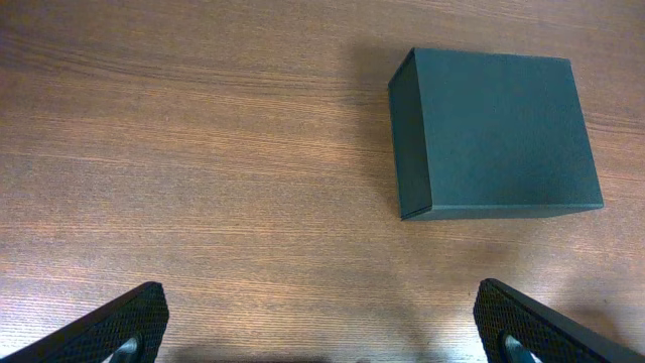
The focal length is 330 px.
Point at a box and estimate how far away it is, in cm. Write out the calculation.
Pixel: (494, 157)
Edges: (393, 134), (585, 130)
Apparent span = sqrt((585 - 393)^2 + (134 - 130)^2) = 192 px
Actual span ≈ 21.7 cm
Distance from the camera = focal length * actual span / apparent span = 330 * 21.7 / 192 = 37.3 cm
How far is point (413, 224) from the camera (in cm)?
40.1
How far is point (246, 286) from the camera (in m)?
0.354
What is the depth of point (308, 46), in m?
0.434
